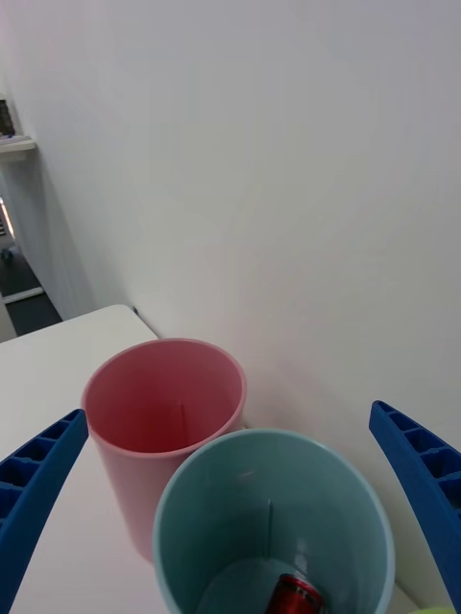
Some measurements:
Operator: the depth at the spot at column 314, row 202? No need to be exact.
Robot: 0.35 m
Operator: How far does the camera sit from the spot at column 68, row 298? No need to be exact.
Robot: 1.38 m
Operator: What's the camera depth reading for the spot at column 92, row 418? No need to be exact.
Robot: 0.38 m
